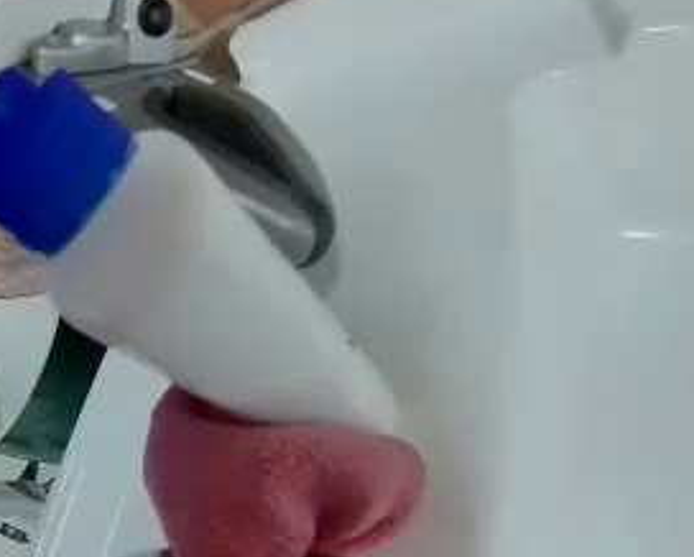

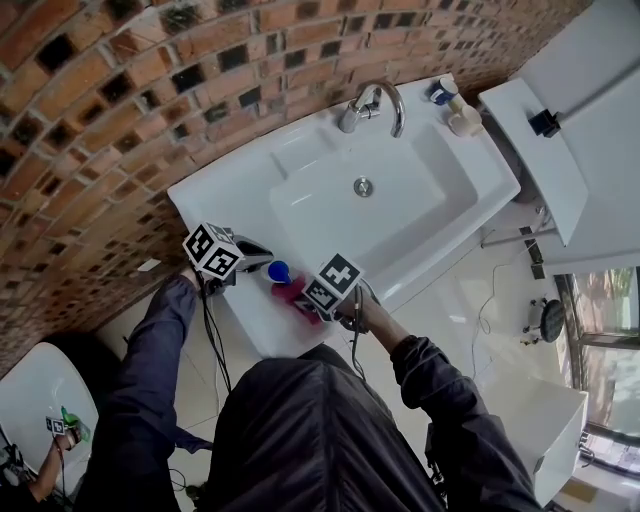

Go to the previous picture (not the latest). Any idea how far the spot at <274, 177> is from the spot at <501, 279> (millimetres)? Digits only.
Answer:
96
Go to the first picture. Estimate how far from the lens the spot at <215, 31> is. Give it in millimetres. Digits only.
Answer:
346
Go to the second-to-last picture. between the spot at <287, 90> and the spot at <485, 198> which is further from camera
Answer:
spot at <287, 90>
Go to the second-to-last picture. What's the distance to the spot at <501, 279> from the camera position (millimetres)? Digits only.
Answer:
160
